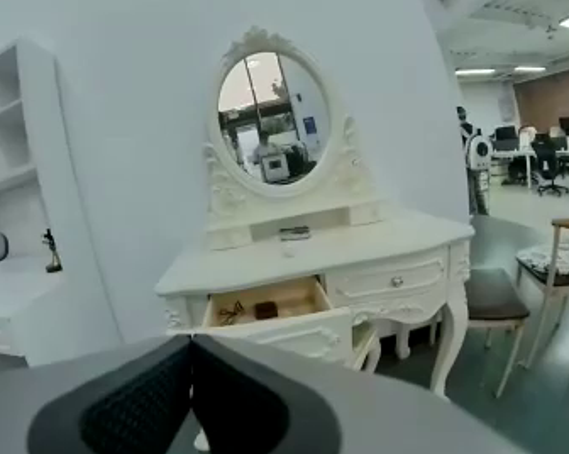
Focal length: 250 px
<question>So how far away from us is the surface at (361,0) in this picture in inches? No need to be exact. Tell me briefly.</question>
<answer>The camera is 38 in from the surface at (361,0).</answer>
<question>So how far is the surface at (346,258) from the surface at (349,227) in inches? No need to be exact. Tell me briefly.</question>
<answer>11 in</answer>
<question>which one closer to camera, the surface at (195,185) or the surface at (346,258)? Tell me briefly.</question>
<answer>the surface at (346,258)</answer>
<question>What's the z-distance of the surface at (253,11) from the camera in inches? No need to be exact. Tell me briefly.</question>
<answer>Roughly 36 in.</answer>
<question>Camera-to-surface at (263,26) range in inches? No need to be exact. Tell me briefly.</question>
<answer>It's roughly 36 in from the lens.</answer>
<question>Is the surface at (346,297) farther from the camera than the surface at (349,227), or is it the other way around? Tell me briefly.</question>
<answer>I'd go with the surface at (349,227).</answer>
